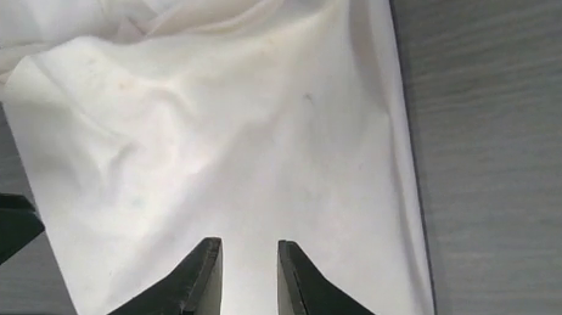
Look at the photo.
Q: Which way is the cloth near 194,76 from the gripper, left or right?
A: Left
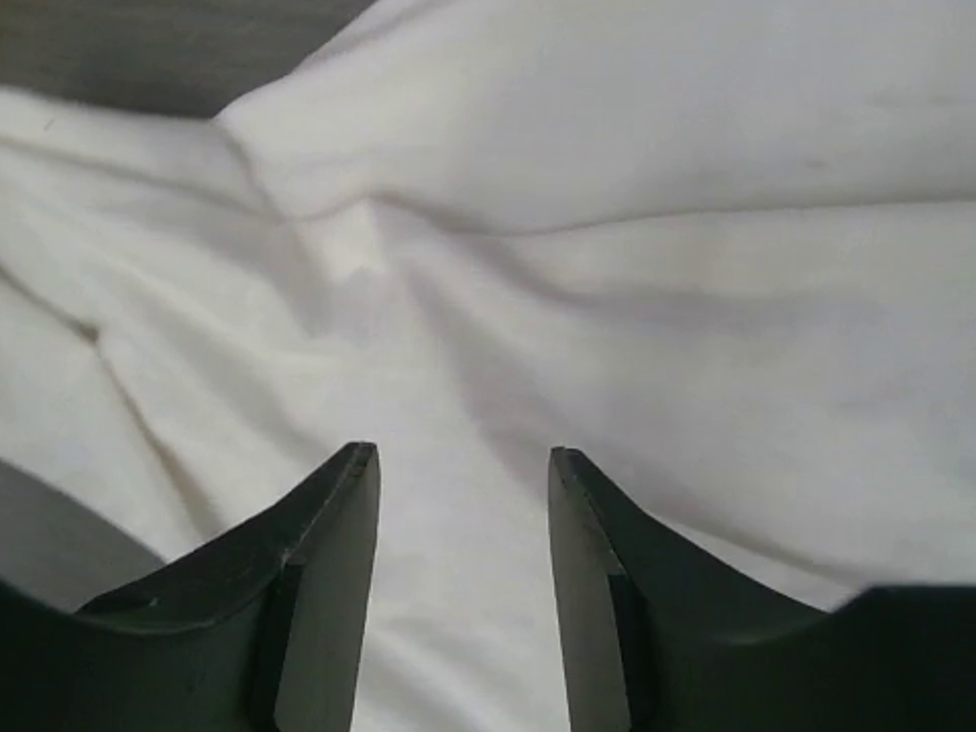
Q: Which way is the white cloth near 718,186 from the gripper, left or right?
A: Right
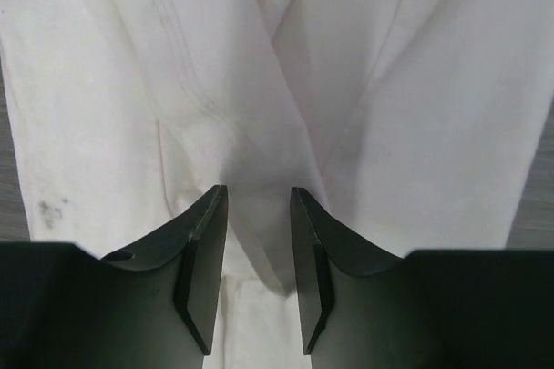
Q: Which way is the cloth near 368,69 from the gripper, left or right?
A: Right
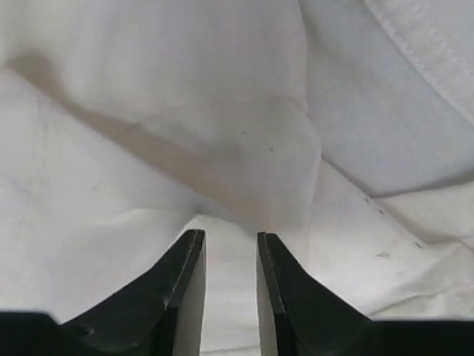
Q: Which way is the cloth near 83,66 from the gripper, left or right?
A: Left
